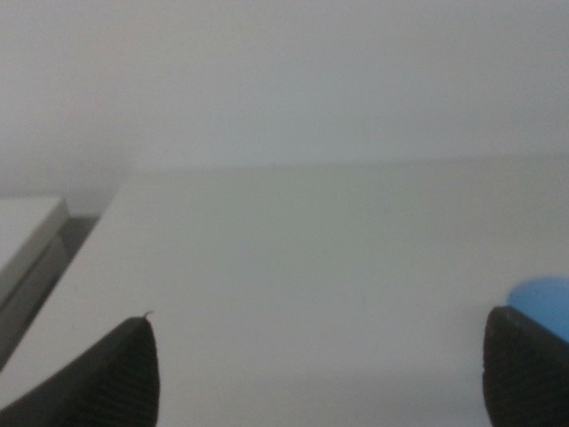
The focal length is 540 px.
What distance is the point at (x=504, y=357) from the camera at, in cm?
Roughly 10.5 centimetres
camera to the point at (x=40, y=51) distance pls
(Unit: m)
Roughly 0.601 metres
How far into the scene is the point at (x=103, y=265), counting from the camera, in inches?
Roughly 19.4 inches
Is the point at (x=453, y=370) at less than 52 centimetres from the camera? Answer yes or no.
Yes
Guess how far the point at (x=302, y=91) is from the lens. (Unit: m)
Roughly 0.608 metres
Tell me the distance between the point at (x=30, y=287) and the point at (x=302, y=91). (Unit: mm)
Roughly 349 millimetres
